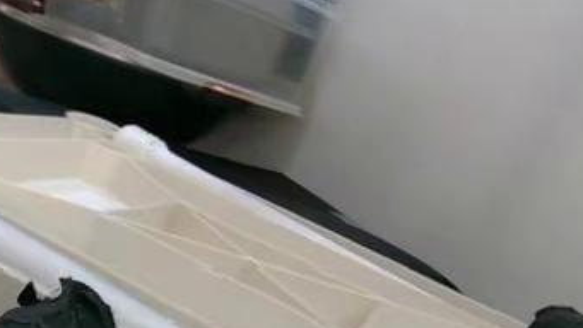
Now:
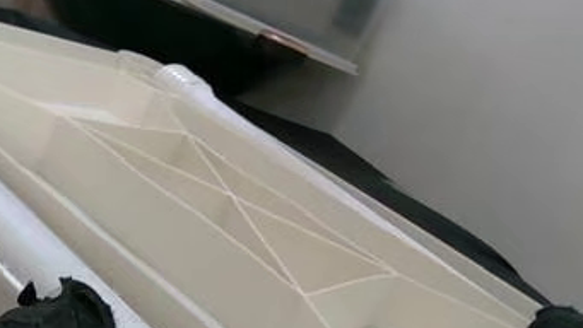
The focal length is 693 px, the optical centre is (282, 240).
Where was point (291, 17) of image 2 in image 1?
[234, 68]
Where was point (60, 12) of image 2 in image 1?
[16, 76]
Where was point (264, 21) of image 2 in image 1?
[208, 74]
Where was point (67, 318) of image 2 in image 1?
on the gripper
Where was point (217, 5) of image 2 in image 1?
[164, 64]
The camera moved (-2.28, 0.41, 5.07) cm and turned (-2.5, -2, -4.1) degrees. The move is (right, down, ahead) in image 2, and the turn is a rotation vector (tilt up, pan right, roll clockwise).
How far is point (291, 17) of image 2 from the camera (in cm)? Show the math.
Same point in image 1: (234, 68)
Lens distortion: small
Without the rotation = (234, 68) rotated by (2.5, 2, 4.1) degrees = (271, 34)
Parallax in x = 271 - 291 = -20 px
Pixels from centre = 271 - 282 = -11 px
Depth = (focal length × move right - pixels from centre × move ahead) / parallax = (693 × (-2.28) - (-11) × 5.07) / (-20) = (-1580.04 - (-55.77)) / (-20) = -1524.27 / (-20) = 76.2 cm
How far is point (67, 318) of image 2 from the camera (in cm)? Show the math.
Same point in image 1: it moves with the camera, so can't triangulate
Estimated depth ≈ 8.8 cm
